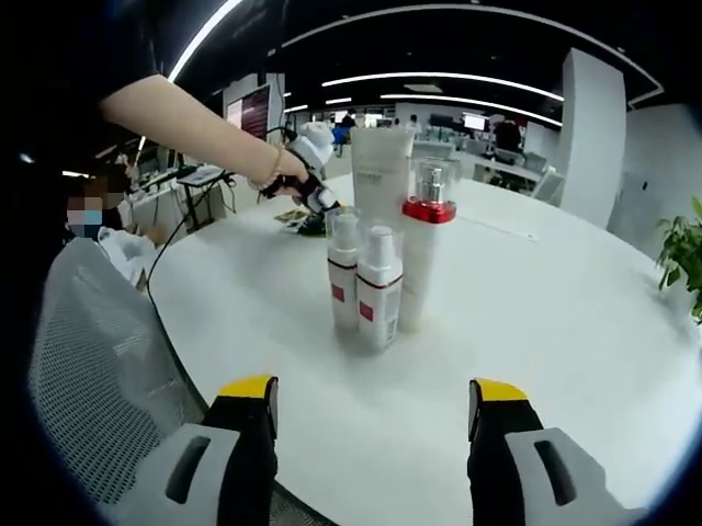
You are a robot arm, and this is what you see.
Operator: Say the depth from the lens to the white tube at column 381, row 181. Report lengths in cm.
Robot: It's about 18.6 cm away.
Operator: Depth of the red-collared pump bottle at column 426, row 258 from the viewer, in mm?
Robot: It's roughly 181 mm from the lens.
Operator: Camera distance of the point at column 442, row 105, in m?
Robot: 3.970 m from the camera.
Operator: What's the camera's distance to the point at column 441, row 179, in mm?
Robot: The depth is 156 mm.
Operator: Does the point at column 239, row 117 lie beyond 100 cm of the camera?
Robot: no
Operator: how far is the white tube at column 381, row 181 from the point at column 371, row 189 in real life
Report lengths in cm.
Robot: Somewhere around 1.2 cm.
